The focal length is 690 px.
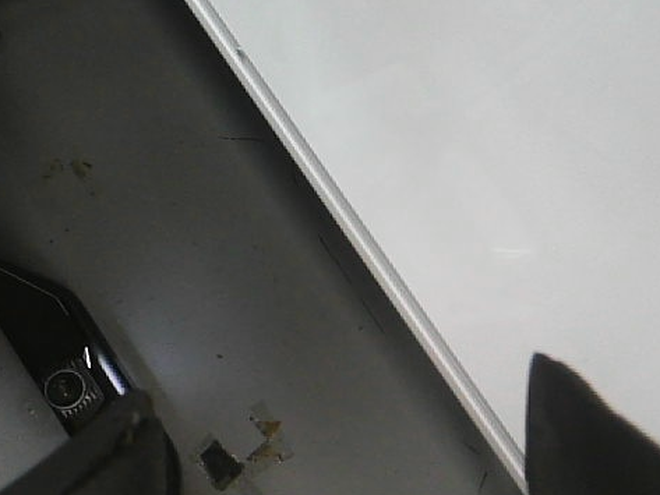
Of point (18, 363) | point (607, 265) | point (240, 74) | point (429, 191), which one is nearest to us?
point (607, 265)

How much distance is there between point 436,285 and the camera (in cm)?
44.9

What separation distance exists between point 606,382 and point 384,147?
0.636ft

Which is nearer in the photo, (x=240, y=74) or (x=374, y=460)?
(x=240, y=74)

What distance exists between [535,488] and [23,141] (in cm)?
119.5

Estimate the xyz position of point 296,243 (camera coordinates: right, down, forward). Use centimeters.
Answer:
(-5.8, -0.7, 118.3)

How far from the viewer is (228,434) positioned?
3.540 ft

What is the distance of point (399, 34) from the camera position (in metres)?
0.411

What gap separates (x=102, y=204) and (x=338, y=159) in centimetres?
77.7

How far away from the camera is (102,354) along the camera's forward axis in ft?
3.352

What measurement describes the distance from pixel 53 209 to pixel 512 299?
3.000 feet

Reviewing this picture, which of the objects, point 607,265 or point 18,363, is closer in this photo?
point 607,265

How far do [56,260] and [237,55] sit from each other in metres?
0.728

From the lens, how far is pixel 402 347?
1.164 m

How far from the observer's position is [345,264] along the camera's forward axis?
118.7 centimetres

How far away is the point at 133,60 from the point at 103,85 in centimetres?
7.0

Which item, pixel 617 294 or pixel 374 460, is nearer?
pixel 617 294

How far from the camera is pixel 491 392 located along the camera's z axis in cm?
44.5

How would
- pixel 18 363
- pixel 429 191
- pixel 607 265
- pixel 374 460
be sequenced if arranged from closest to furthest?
pixel 607 265 < pixel 429 191 < pixel 18 363 < pixel 374 460

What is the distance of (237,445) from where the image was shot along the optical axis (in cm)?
107.7

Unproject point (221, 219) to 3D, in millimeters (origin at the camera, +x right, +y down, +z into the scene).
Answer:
(-186, -48, 1173)

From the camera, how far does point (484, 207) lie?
0.408 m

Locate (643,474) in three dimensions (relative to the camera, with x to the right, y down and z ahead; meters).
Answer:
(0.036, 0.026, 0.080)
